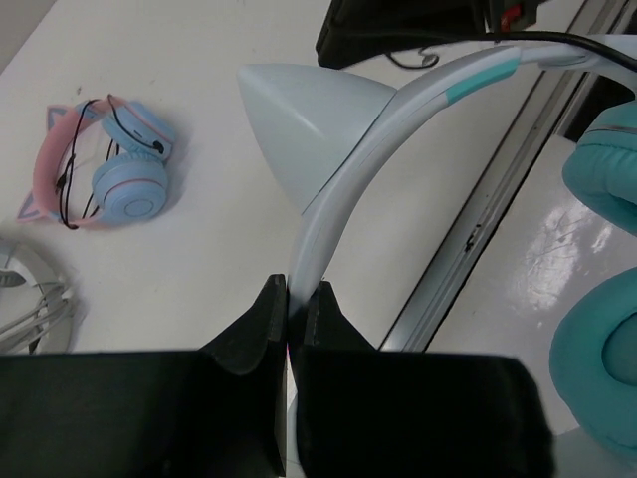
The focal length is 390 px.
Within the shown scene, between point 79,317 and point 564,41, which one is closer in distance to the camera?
point 564,41

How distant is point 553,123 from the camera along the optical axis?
0.441 meters

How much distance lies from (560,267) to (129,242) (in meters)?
0.504

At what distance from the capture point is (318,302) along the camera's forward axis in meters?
0.114

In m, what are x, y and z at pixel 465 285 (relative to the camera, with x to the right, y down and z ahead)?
(0.156, 0.046, 0.416)

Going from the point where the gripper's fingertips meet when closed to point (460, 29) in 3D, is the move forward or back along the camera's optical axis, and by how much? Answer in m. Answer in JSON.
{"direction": "forward", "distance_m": 0.026}

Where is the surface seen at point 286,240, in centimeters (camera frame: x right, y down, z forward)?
(-3.8, -0.2, 46.4)

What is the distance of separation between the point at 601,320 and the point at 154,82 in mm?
578

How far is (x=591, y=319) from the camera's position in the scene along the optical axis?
0.574ft

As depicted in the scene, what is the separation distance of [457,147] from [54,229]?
530 mm

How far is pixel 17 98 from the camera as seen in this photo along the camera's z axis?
582mm

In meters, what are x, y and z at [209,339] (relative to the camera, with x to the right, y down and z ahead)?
(-0.127, 0.113, 0.455)

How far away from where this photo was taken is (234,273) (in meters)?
0.467

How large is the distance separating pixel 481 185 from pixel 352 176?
14.72 inches

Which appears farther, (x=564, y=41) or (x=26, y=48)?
(x=26, y=48)

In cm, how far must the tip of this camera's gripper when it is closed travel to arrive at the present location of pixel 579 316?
13.3

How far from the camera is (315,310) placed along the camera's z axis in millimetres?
108

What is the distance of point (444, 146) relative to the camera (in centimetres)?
45.6

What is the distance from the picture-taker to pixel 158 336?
46.6cm

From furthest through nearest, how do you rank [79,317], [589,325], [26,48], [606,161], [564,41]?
[26,48] > [79,317] > [589,325] > [606,161] > [564,41]

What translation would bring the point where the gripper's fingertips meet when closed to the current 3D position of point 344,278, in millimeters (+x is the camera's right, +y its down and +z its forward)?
(36, 24, 294)

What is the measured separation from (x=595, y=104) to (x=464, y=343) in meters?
0.303

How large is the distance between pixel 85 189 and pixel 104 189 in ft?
0.379

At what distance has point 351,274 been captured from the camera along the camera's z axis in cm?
44.3

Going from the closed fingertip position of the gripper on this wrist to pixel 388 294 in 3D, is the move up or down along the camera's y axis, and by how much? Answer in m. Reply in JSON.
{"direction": "down", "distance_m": 0.040}

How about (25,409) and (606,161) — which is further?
(606,161)

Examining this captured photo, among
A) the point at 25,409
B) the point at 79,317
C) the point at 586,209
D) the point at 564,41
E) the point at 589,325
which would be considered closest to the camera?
the point at 25,409
